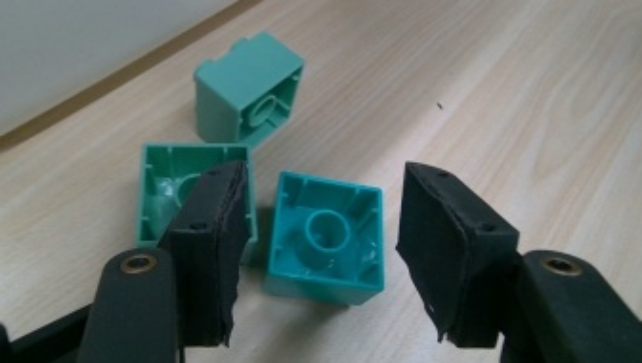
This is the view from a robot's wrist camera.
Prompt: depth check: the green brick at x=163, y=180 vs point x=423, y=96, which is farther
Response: The farther one is point x=423, y=96.

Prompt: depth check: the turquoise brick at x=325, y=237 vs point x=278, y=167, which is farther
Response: The farther one is point x=278, y=167.

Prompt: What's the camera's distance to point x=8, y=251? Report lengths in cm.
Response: Around 11.3cm.

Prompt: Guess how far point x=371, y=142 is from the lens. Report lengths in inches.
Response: Looks like 6.5in.

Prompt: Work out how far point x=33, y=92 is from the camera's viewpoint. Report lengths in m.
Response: Point x=33, y=92 sits about 0.118m away.

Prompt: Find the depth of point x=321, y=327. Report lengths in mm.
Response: The camera is 126mm from point x=321, y=327.

